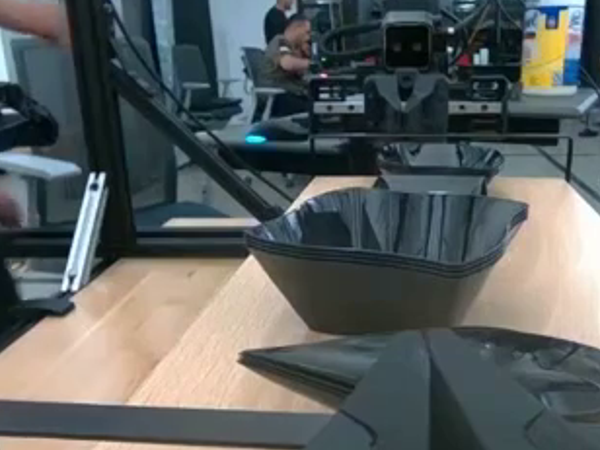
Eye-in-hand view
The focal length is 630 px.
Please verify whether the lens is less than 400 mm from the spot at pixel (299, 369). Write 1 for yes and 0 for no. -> 1
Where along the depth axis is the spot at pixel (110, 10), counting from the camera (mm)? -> around 742 mm
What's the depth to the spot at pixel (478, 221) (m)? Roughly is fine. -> around 0.25 m
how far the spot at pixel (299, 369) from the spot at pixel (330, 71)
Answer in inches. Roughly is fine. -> around 19 in
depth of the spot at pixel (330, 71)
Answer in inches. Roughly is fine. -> around 23 in
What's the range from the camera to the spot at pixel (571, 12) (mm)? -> around 1113 mm
